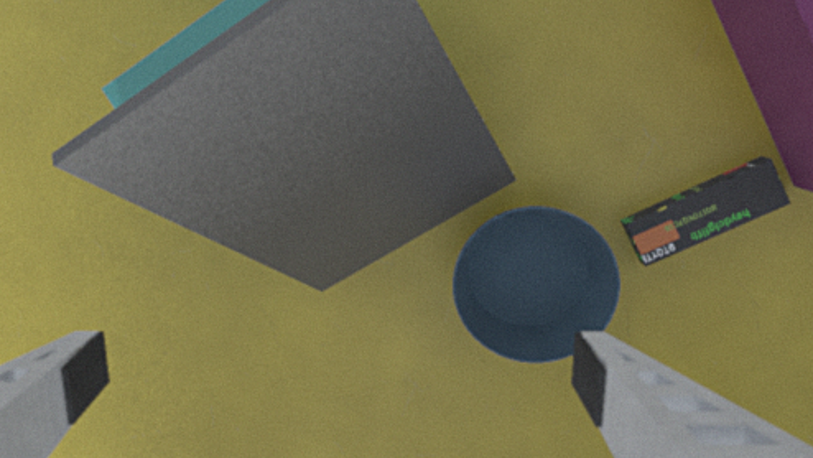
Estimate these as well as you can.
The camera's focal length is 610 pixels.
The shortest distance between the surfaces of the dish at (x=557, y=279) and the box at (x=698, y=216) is 0.022 metres.
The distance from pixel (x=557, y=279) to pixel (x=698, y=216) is 0.097 metres.
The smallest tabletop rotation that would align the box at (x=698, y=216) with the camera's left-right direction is 27 deg.
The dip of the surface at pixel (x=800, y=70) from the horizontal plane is 90 deg.
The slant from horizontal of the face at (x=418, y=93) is 53 deg.
